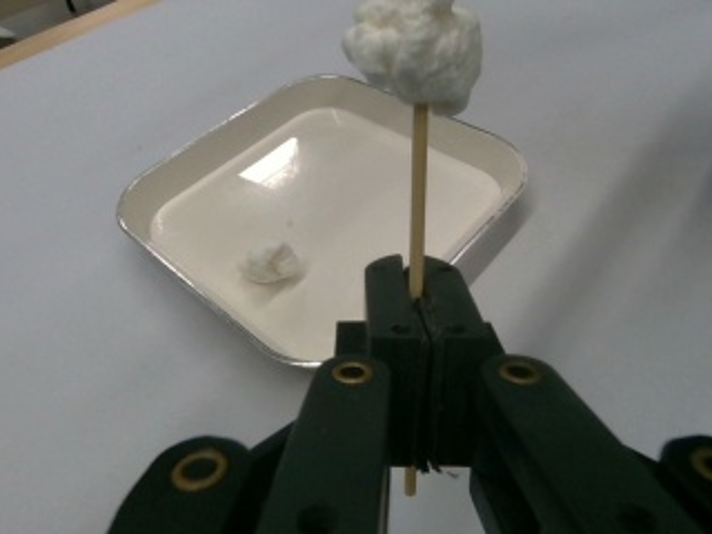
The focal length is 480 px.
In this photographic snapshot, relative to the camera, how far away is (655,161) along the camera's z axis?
0.24 meters

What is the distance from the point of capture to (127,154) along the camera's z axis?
0.28m

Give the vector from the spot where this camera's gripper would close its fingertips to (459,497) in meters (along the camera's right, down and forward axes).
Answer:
(0.022, 0.064, 0.037)

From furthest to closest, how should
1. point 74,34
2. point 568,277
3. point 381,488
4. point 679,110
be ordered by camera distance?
point 74,34 → point 679,110 → point 568,277 → point 381,488

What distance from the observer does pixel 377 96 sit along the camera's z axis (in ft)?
0.88

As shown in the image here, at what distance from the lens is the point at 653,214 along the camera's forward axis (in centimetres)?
21.8

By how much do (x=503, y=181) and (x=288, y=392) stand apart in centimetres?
14.0

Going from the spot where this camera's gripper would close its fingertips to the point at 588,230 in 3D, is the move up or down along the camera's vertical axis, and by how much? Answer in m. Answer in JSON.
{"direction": "up", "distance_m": 0.024}

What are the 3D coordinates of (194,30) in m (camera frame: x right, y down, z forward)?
(-0.125, -0.184, 0.374)

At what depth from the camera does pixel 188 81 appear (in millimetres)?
325

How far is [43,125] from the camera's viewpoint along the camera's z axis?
0.30m

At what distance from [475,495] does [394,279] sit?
0.141 ft

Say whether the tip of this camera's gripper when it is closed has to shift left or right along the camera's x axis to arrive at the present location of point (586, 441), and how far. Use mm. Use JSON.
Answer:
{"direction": "right", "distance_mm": 17}

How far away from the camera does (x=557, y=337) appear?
183 mm

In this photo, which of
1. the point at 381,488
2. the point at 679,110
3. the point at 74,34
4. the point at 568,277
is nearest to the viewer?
the point at 381,488

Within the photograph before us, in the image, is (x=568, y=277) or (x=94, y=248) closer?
(x=568, y=277)

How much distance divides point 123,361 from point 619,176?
0.24 m

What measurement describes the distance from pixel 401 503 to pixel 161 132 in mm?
247

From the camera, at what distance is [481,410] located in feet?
0.23

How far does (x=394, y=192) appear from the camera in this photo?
9.39 inches

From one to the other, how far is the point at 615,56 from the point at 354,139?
0.593ft

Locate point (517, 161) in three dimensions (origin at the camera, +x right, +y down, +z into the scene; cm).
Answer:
(7.5, -4.9, 22.2)

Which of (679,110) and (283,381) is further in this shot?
(679,110)

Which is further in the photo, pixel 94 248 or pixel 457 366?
pixel 94 248

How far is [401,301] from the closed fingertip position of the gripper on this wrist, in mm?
23

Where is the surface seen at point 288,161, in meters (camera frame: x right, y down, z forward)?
(-0.036, -0.057, 0.260)

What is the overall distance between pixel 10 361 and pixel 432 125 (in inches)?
8.65
